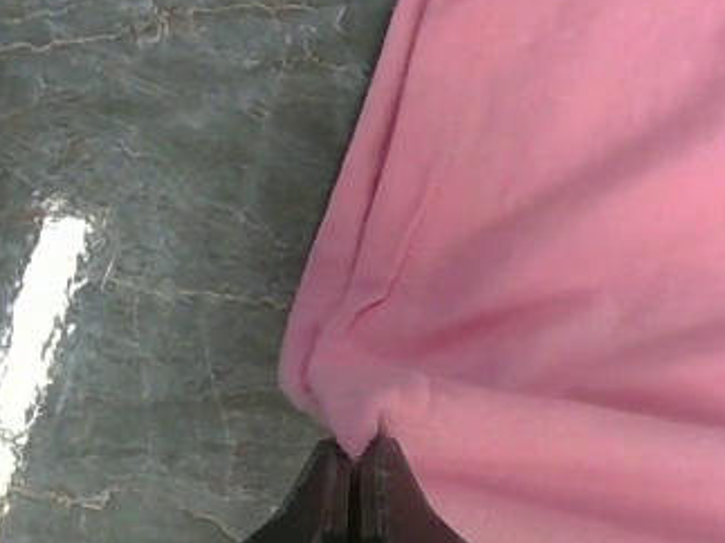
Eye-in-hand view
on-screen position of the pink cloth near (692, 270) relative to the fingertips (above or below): Above
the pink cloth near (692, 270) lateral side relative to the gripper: Right
